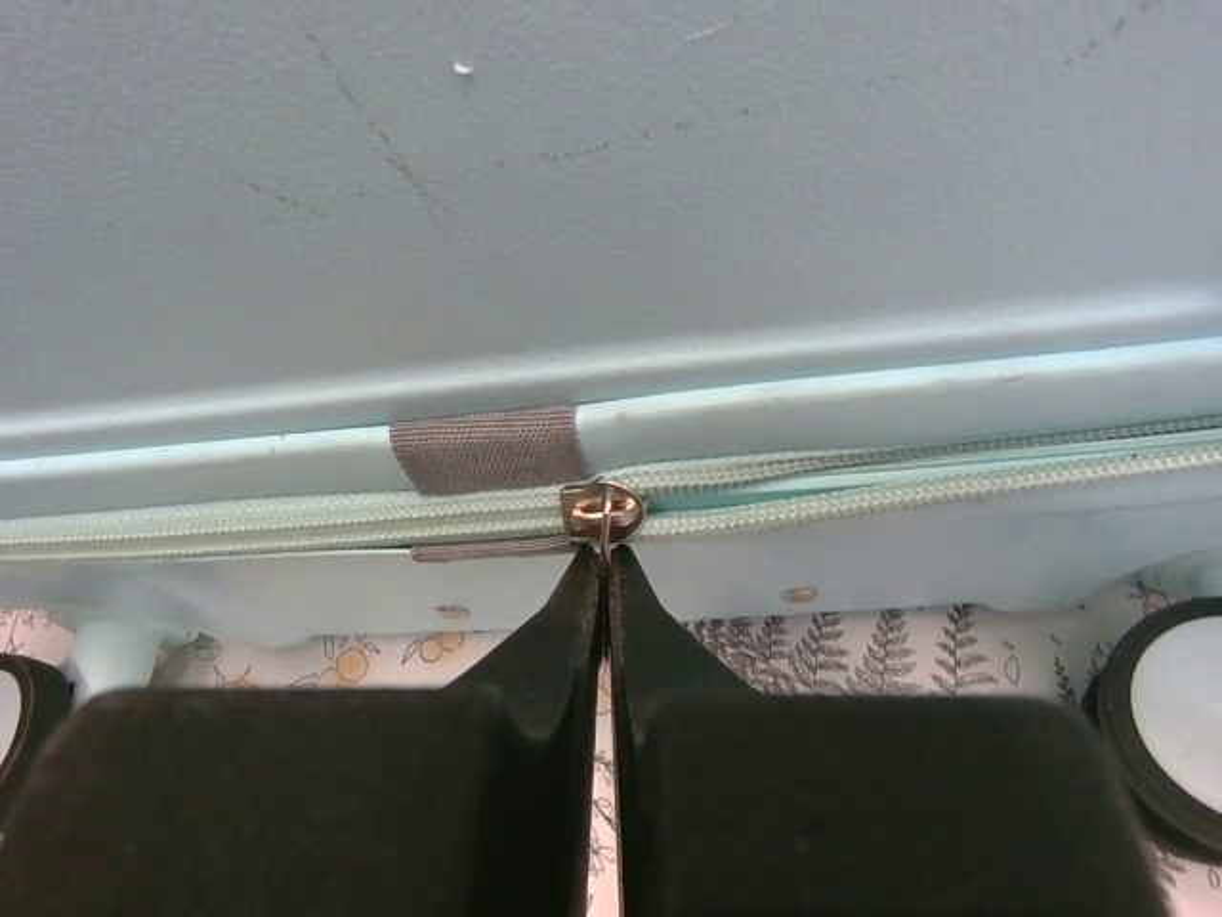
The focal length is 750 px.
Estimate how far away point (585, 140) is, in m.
0.086
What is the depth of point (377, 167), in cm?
8.9
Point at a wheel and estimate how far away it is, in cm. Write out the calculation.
Pixel: (1152, 702)
Endpoints: (1152, 616), (1152, 831)
Apparent span = 831 - 616 = 215 px
Real span ≈ 5.3 cm
Distance = focal length · real span / apparent span = 750 · 5.3 / 215 = 18.5 cm
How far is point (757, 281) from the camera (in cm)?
10.1
